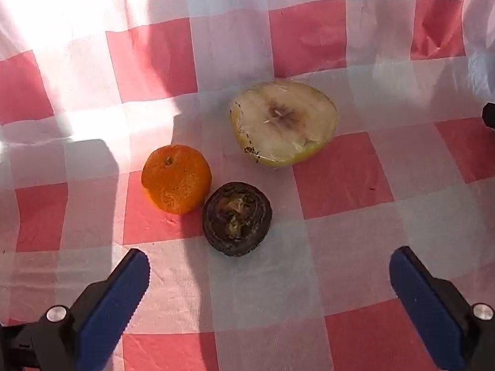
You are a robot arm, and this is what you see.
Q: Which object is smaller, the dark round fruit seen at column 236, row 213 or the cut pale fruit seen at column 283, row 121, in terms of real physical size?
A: dark round fruit
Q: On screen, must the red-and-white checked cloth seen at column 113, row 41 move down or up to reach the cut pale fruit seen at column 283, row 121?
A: down
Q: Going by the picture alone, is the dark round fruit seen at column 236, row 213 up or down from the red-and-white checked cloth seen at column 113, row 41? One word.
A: down
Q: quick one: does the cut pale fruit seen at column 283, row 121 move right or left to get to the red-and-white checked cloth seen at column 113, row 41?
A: left
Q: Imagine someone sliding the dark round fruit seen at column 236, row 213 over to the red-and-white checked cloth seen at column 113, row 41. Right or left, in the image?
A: left
